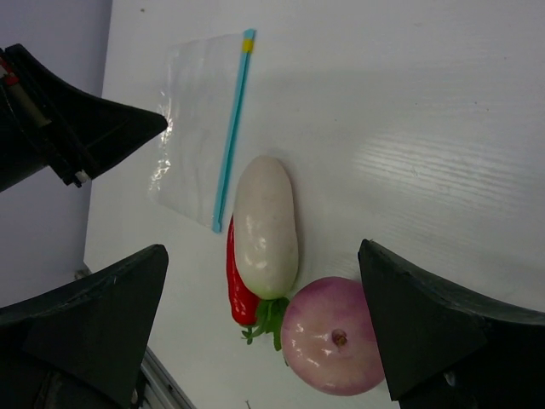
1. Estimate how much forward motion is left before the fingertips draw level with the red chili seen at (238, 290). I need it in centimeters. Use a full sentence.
The approach depth from the fingertips to the red chili seen at (238, 290) is about 6.6 cm.
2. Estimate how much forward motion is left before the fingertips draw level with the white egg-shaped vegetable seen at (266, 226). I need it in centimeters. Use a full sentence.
The approach depth from the fingertips to the white egg-shaped vegetable seen at (266, 226) is about 8.6 cm.
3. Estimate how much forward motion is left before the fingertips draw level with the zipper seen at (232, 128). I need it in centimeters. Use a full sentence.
The approach depth from the fingertips to the zipper seen at (232, 128) is about 23.2 cm.
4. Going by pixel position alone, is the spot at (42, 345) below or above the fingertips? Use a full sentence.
The spot at (42, 345) appears below the fingertips in the picture.
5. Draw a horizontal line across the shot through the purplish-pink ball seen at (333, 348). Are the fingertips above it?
Yes.
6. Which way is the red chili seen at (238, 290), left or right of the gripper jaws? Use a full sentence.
For alignment with the red chili seen at (238, 290), the direction of travel is left.
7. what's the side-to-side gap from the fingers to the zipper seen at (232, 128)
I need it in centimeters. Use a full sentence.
The sideways correction needed to align the end effector with the zipper seen at (232, 128) is 4.1 cm to the left.
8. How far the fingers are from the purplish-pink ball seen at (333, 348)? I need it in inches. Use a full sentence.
From the fingertips, the distance to the purplish-pink ball seen at (333, 348) comes to 4.1 in.
